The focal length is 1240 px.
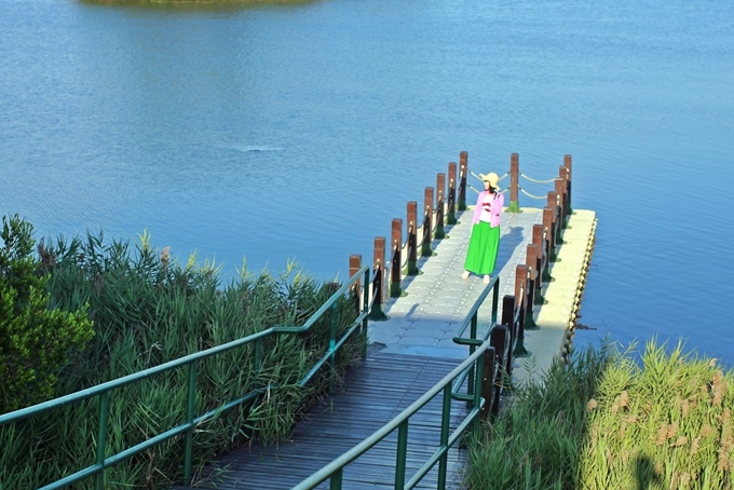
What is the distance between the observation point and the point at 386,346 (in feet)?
44.7

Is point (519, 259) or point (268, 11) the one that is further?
point (268, 11)

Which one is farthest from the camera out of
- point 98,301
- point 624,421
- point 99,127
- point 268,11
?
point 268,11

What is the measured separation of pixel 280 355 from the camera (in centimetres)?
951

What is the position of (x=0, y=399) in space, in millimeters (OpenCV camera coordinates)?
(-2300, 973, 7718)

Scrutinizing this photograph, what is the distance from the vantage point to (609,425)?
8561 millimetres

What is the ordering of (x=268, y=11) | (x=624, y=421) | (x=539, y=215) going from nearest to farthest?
(x=624, y=421), (x=539, y=215), (x=268, y=11)

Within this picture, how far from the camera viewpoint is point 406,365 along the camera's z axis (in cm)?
1154

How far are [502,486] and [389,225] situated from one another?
16.6 metres

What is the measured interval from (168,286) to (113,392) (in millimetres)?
3111

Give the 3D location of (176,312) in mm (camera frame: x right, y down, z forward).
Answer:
(-1569, 556, 10190)

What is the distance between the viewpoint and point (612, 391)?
32.4ft

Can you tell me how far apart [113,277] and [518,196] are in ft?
50.2

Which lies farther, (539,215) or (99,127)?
(99,127)

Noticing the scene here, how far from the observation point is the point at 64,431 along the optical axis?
25.4ft

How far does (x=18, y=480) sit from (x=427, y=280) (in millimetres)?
11036

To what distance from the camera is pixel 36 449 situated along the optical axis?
7.64m

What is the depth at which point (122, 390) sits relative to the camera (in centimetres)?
825

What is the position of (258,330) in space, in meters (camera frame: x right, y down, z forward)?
(-0.88, 0.70, 10.11)

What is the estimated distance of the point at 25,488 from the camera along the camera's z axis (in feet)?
24.3

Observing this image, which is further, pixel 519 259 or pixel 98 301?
pixel 519 259

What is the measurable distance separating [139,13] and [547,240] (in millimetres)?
51987

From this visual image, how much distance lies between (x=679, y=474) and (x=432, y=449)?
1.89m
